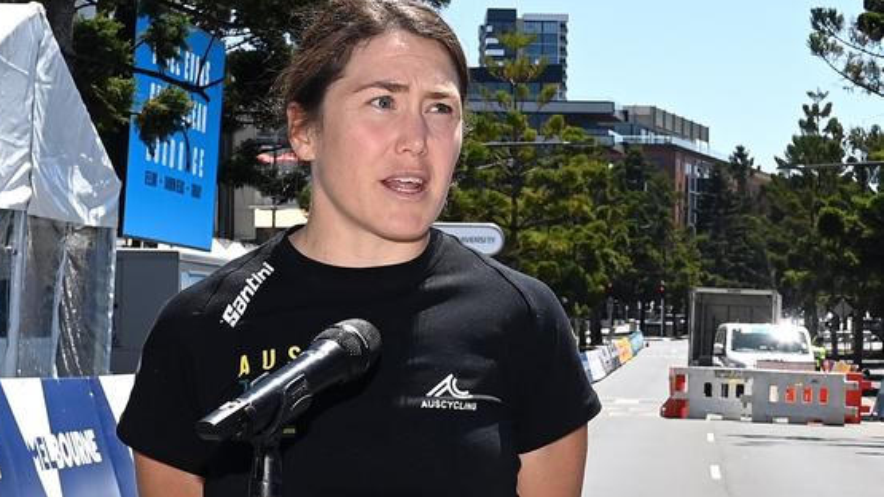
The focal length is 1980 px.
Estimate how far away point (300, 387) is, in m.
2.77
